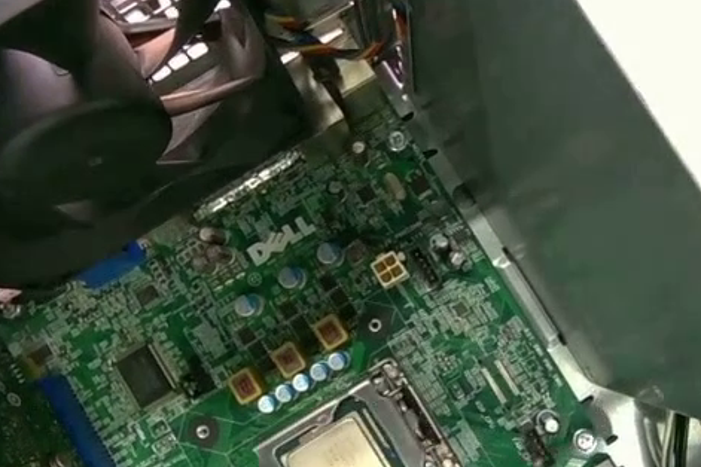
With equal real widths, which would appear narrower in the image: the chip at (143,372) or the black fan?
the chip
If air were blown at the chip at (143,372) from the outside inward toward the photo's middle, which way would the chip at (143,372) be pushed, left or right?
right
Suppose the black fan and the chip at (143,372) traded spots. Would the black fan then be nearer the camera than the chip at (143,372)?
no
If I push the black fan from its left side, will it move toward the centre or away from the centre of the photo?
toward the centre
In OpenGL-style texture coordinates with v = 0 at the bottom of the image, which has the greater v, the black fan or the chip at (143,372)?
the black fan
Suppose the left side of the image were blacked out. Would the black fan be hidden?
yes
